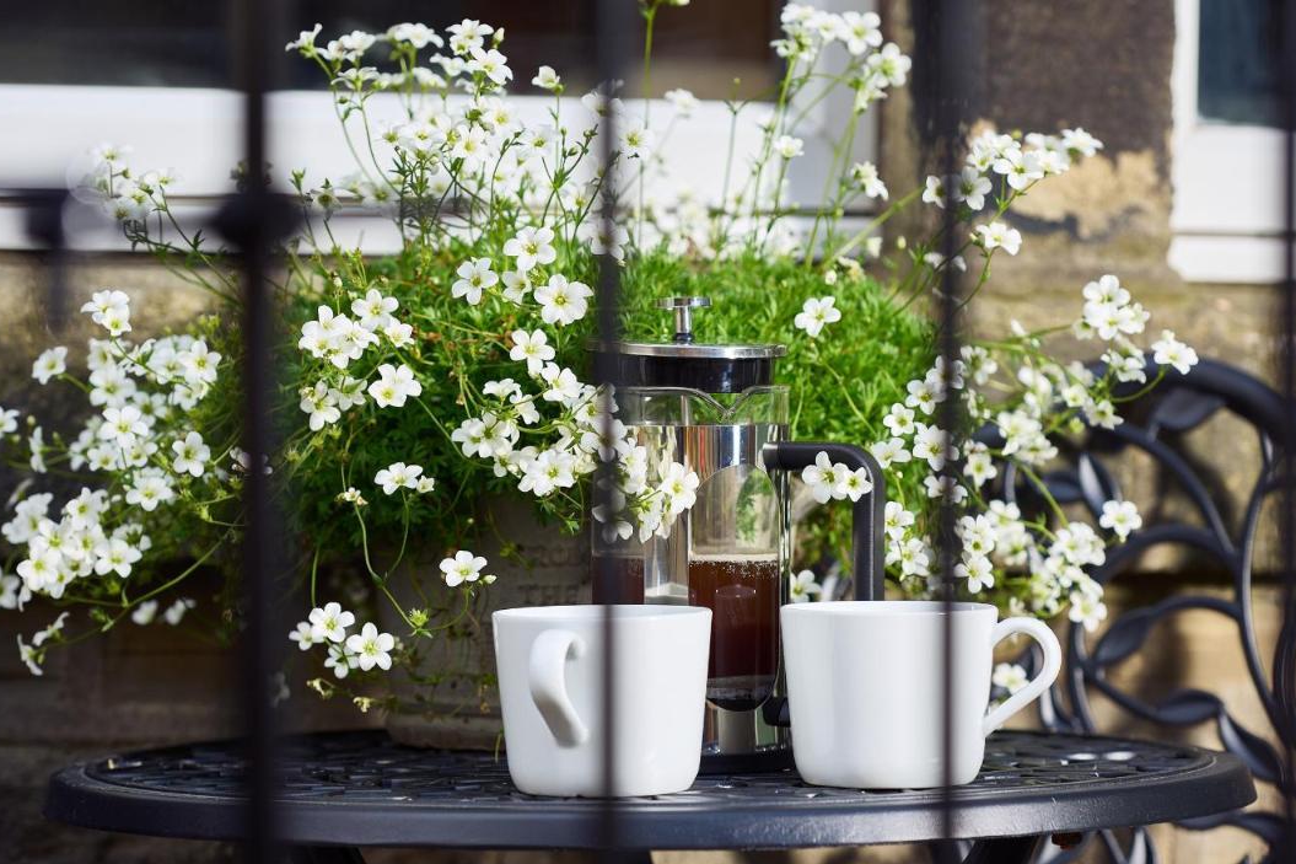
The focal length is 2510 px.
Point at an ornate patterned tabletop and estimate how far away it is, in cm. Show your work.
Position in the image: (684, 820)
Opposite edges: (47, 803), (1249, 794)
Span in pixels = √((1249 − 47)² + (803 − 794)²) = 1202 px
Real span ≈ 52.7 cm
Depth = focal length × real span / span in pixels = 2510 × 52.7 / 1202 = 110.0 cm
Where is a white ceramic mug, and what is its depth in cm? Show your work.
Position in the image: (898, 688)
Opposite edges: (789, 703), (1060, 659)
Span in pixels = √((1060 − 789)² + (703 − 659)²) = 275 px
Real span ≈ 12.2 cm
Depth = focal length × real span / span in pixels = 2510 × 12.2 / 275 = 111.4 cm
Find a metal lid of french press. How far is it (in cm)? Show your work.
Position in the image: (686, 357)
Opposite edges: (590, 348), (781, 355)
Span in pixels = √((781 − 590)² + (355 − 348)²) = 191 px
Real span ≈ 9.0 cm
Depth = focal length × real span / span in pixels = 2510 × 9.0 / 191 = 118.3 cm
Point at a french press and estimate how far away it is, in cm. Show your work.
Position in the image: (724, 518)
Opposite edges: (688, 296), (763, 766)
Span in pixels = √((763 − 688)² + (766 − 296)²) = 476 px
Real span ≈ 22.4 cm
Depth = focal length × real span / span in pixels = 2510 × 22.4 / 476 = 118.1 cm
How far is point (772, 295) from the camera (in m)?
1.307
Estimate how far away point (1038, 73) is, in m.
1.598
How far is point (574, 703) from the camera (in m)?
1.088
